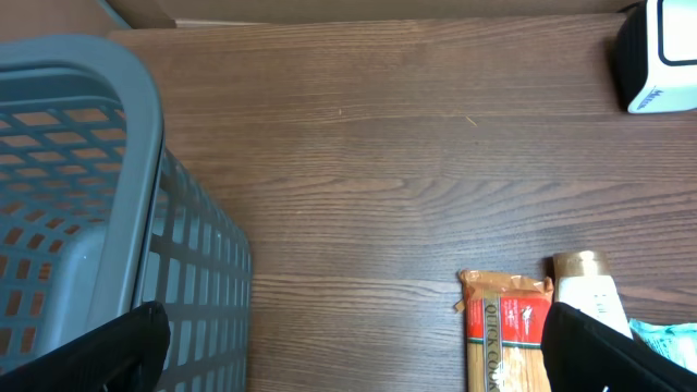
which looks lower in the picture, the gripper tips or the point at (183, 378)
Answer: the point at (183, 378)
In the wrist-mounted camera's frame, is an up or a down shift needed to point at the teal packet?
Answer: down
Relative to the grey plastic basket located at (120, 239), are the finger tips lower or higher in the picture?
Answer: lower
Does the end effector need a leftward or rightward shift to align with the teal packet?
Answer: right
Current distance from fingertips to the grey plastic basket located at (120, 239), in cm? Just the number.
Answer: 11.0
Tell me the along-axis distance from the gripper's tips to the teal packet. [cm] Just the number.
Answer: 17.0
